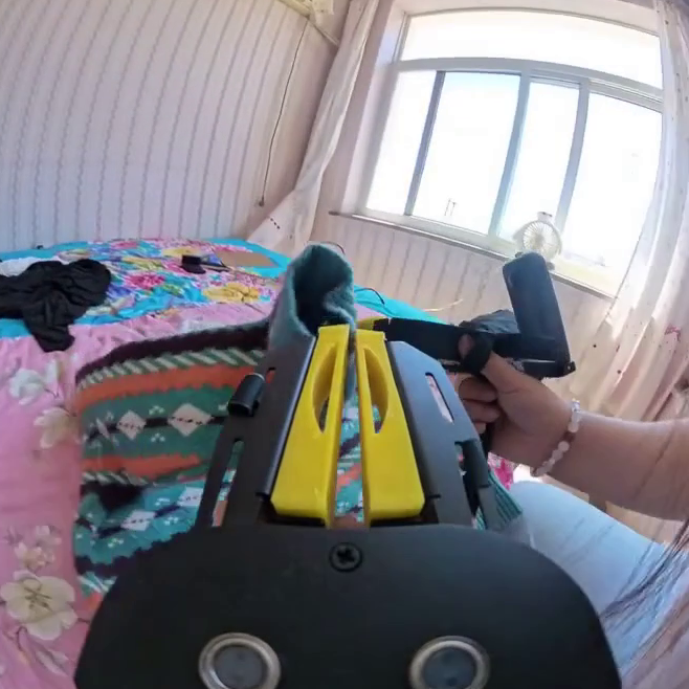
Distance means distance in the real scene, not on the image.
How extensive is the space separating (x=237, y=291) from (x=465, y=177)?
1.858 m

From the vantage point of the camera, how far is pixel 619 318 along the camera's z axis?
1.308m

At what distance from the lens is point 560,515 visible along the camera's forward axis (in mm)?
396

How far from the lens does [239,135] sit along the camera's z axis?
1.880 metres

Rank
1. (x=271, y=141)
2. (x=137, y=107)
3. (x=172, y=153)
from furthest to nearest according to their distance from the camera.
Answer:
(x=271, y=141) → (x=172, y=153) → (x=137, y=107)

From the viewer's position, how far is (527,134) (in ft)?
4.939

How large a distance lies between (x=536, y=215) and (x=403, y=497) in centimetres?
221.4

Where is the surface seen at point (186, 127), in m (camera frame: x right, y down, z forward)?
(-1.135, -1.505, 1.569)

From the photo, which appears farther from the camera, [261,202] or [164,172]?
[261,202]

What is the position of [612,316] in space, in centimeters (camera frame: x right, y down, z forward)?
(161.8, -14.6, 133.8)

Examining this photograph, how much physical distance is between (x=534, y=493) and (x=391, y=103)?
2843 millimetres

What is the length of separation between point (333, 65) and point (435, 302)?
2279mm

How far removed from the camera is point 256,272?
1.524m

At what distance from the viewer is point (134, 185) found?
1.526 m

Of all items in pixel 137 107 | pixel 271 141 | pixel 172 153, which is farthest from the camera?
pixel 271 141

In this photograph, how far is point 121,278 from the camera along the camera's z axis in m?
1.027

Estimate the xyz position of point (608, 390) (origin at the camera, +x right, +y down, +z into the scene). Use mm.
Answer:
(1562, 295, 1318)

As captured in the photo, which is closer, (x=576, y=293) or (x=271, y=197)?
(x=576, y=293)

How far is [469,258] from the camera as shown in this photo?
1.885 metres

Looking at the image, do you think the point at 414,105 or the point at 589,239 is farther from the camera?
the point at 414,105

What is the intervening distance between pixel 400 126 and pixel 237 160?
1399mm

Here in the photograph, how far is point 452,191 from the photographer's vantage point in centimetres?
200.2

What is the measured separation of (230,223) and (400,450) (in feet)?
8.412
